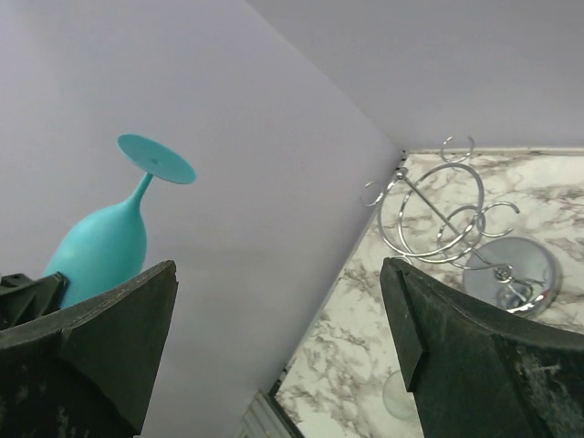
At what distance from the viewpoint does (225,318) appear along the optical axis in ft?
2.728

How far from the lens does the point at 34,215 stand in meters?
0.625

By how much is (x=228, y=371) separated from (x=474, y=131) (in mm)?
779

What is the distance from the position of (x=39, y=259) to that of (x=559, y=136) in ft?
3.148

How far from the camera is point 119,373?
0.101 meters

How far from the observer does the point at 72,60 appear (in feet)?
2.016

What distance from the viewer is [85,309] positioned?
0.094m

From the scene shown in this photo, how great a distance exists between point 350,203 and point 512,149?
0.383 meters

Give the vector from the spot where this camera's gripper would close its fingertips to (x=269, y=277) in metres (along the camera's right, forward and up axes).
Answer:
(-0.055, 0.717, -0.116)

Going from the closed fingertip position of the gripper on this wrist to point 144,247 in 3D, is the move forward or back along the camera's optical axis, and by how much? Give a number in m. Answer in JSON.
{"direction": "forward", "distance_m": 0.204}

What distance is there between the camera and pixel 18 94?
59.0cm

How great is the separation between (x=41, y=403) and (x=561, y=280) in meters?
0.653

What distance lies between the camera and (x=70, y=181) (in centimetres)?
64.2

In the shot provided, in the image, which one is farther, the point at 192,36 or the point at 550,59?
the point at 192,36

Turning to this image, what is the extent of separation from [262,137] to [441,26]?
406 millimetres

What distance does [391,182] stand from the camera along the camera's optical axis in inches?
36.21

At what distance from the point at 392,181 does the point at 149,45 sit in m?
0.631

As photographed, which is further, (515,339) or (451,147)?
(451,147)

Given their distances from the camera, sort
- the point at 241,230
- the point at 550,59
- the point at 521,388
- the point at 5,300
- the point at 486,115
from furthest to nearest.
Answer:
the point at 241,230 → the point at 486,115 → the point at 550,59 → the point at 5,300 → the point at 521,388

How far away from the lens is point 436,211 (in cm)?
70.8

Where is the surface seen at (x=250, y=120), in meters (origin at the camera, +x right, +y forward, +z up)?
(-0.097, 0.780, 0.220)

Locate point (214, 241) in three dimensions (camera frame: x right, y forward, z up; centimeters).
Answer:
(-17.6, 78.7, -4.3)

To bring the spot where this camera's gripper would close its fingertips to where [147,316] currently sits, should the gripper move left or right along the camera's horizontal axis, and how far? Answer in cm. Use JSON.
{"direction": "left", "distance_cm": 4.3}

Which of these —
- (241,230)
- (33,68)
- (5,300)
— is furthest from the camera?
(241,230)

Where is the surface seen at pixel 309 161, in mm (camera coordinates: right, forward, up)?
(36, 865, 146)

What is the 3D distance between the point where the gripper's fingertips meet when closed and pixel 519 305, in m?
0.541

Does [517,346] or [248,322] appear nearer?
[517,346]
